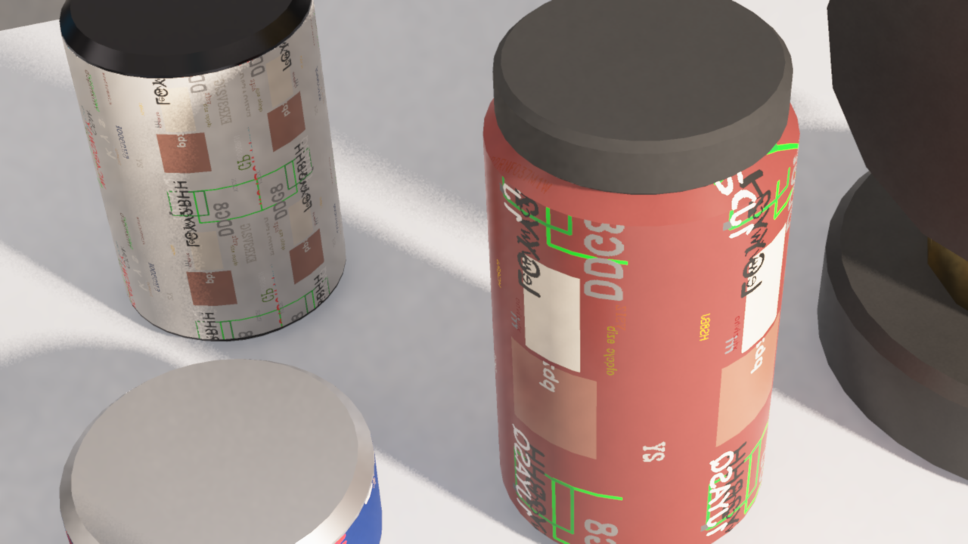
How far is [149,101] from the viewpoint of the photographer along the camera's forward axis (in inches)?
17.84

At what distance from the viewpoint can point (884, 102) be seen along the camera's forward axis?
0.429m

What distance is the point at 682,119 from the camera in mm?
356

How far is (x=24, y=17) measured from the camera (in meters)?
2.134

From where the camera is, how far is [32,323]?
530 mm

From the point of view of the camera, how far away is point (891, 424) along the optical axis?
468mm

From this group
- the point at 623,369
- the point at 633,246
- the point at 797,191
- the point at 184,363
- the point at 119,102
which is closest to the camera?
the point at 633,246

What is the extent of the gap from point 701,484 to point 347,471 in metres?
0.093

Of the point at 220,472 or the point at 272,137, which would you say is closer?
the point at 220,472

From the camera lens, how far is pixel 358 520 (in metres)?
0.425

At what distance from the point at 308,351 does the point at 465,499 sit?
0.081 meters

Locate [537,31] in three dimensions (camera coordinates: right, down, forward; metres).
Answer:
(0.013, -0.057, 0.385)

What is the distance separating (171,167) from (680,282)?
170 mm

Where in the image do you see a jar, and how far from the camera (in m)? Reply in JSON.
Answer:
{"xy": [637, 263], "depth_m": 0.368}

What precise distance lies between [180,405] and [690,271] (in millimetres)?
159

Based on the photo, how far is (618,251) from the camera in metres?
0.366

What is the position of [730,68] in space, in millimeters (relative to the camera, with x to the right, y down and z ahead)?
(56, -47, 370)

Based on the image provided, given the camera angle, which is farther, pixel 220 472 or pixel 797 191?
pixel 797 191
